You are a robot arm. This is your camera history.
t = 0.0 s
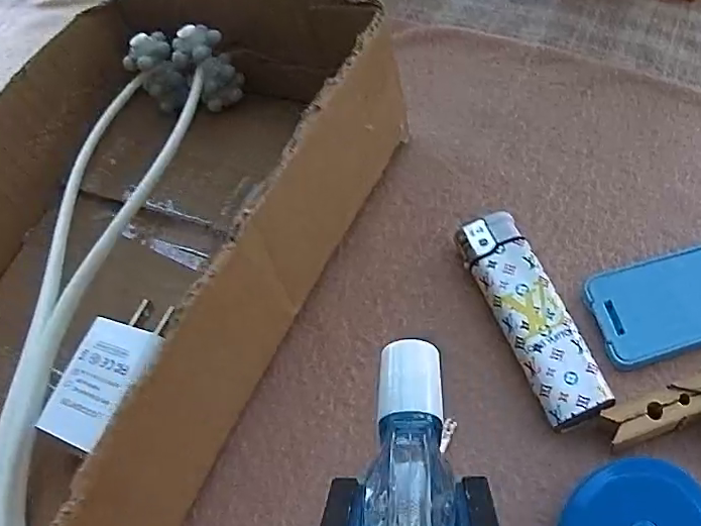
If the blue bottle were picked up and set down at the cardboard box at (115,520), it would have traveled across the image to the left.
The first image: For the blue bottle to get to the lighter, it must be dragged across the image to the right.
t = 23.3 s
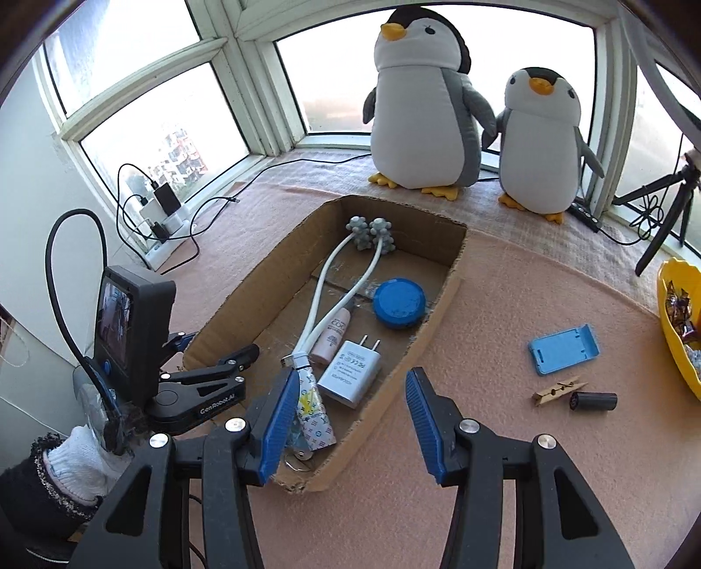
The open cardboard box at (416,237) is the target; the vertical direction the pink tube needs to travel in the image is up.
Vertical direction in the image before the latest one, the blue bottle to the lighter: up.
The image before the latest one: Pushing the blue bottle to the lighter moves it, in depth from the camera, farther
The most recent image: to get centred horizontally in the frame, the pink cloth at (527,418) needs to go left.
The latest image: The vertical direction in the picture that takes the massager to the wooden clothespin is down.
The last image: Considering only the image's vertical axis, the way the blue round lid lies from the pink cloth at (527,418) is up.
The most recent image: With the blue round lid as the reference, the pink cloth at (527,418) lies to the right in the picture.
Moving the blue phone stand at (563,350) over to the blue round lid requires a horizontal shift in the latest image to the left.
